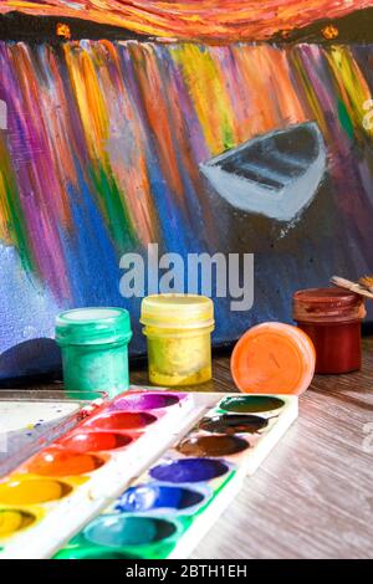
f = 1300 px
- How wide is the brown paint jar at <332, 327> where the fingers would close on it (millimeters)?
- 31 mm
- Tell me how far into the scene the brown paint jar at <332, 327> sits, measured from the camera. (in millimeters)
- 664 mm
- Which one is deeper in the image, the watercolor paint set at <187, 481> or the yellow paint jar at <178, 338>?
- the yellow paint jar
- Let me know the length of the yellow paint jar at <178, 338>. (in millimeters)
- 45 mm
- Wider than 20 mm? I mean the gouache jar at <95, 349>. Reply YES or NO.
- YES
